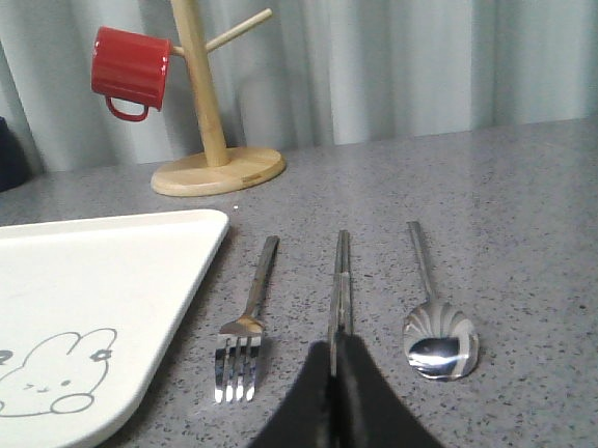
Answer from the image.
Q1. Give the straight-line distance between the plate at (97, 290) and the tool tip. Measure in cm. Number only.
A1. 28.8

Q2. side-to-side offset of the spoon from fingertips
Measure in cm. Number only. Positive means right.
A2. 5.2

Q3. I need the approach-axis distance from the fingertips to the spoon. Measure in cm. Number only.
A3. 12.2

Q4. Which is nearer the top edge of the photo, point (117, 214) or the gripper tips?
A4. point (117, 214)

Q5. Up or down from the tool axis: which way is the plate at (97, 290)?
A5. down

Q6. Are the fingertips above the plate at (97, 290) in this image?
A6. no

